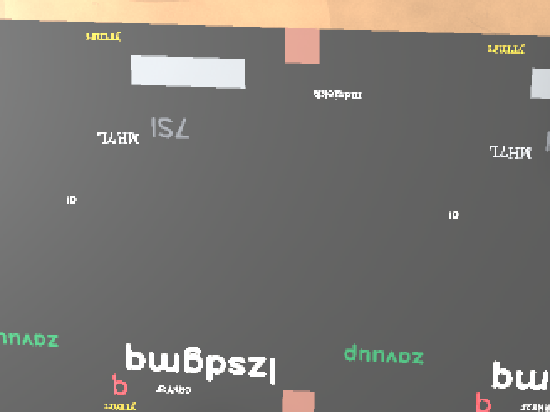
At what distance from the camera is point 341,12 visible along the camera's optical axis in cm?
35.6

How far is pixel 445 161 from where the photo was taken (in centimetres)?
35.8

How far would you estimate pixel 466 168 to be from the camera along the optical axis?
0.356 m

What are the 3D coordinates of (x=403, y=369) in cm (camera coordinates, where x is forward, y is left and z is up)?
(38.4, -7.4, -9.5)

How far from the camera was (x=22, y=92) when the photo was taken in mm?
396

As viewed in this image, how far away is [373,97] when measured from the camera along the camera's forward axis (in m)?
0.359

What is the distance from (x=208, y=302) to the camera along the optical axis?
0.398 metres

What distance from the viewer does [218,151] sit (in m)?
0.381

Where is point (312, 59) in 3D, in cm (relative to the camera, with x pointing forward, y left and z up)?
(36.1, -2.1, 7.8)

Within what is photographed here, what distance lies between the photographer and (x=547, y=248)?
1.165 feet

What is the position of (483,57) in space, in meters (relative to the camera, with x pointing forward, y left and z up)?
(0.344, -0.110, 0.079)

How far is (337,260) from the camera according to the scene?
0.379 metres
